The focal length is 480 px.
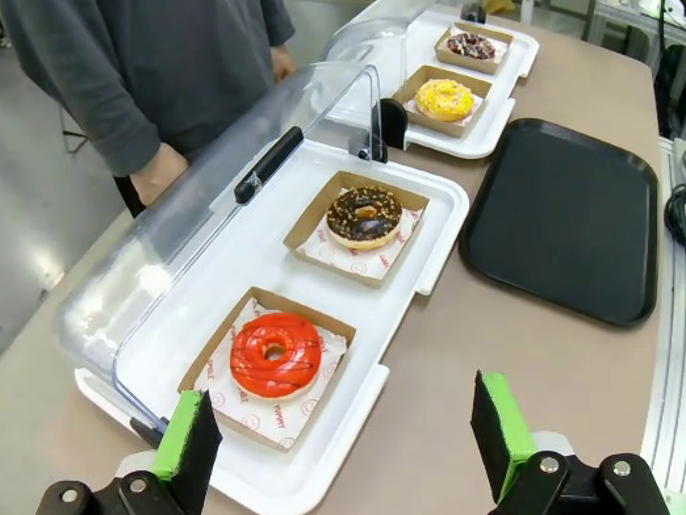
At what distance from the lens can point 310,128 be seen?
1.483 feet

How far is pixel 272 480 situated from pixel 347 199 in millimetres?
340

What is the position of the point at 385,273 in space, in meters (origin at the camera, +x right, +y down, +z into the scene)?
(0.047, 0.018, 0.526)

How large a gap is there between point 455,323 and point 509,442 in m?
0.42

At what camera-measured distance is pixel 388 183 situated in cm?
64.1

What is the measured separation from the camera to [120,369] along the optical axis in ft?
1.60

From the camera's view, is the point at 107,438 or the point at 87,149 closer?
the point at 107,438

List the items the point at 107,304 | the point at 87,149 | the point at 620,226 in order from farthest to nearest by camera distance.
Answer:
the point at 87,149, the point at 620,226, the point at 107,304

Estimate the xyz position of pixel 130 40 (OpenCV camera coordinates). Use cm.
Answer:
(-29.5, -30.7, 57.5)

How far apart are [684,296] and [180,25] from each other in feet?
3.01

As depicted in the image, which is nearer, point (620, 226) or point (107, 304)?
point (107, 304)

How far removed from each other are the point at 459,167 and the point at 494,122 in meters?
0.11

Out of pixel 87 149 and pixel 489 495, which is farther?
pixel 87 149

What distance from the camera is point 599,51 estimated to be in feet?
2.97

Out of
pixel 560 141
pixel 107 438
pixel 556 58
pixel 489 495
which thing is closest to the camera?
pixel 489 495

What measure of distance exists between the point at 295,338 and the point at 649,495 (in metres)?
0.40

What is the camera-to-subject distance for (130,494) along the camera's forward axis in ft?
0.29

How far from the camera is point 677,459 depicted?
0.51m

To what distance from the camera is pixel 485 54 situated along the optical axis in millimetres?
820

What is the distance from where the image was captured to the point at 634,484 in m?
0.08

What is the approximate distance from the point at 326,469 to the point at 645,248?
504mm

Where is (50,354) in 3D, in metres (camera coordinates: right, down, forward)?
(-1.039, 0.351, 1.456)

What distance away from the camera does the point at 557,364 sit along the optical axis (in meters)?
0.47
